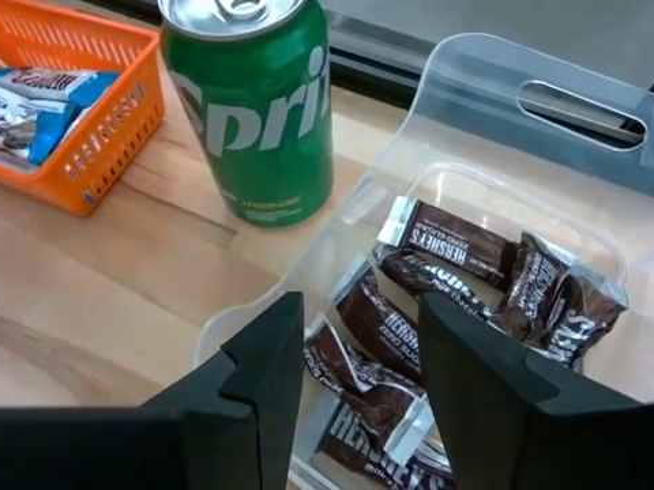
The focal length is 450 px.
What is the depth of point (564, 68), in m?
0.19
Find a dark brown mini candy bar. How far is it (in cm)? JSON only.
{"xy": [423, 229], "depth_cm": 22.5}
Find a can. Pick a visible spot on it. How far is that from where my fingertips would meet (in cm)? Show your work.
Where the fingertips would meet: pixel (373, 318), depth ≈ 10.9 cm
Can: pixel (244, 46), depth ≈ 14.9 cm
Forward = object depth − fingertip depth = 14.9 − 10.9 = 4.0 cm
Right of the fingertips ≈ -3.9 cm
Down from the fingertips ≈ -8.5 cm
Total distance = √(forward² + right² + down²) = √(4.0² + (-3.9)² + (-8.5)²) = 10.2 cm
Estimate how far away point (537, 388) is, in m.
0.06
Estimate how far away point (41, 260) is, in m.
0.25
